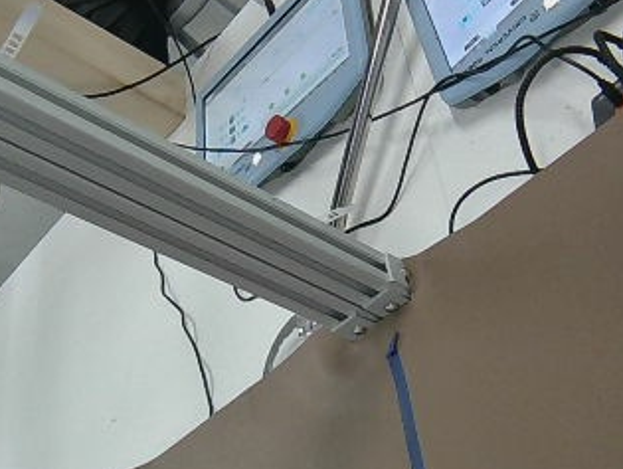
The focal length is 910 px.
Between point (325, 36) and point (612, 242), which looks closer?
point (612, 242)

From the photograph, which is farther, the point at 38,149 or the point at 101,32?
the point at 101,32

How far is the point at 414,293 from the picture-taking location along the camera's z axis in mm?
641

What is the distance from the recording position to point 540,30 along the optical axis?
76.1 centimetres

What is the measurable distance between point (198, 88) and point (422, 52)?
1.447 ft

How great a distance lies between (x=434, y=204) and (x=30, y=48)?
64.5 cm

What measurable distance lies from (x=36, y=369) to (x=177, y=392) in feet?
1.428

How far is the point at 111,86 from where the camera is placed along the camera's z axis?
4.164 feet

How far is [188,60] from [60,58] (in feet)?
0.639

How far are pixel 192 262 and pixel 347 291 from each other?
0.366 feet

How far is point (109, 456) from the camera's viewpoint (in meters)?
1.115

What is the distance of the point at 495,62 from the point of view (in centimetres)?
78.6

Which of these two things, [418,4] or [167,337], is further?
[167,337]

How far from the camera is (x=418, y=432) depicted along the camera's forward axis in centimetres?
59.2

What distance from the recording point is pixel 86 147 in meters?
0.503

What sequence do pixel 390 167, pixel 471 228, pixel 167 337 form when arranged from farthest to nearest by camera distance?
pixel 167 337
pixel 390 167
pixel 471 228

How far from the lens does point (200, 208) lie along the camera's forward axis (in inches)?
21.77

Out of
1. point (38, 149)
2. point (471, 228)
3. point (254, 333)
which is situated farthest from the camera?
point (254, 333)

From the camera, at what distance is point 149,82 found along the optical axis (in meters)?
1.287

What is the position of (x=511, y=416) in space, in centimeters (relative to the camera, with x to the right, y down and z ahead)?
(11.9, 10.8, 54.2)

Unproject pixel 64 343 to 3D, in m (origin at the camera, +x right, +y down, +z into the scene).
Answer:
(-0.370, 0.162, 1.348)

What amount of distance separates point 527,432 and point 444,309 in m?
0.115

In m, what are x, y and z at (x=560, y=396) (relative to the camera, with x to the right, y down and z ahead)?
(0.142, 0.093, 0.521)
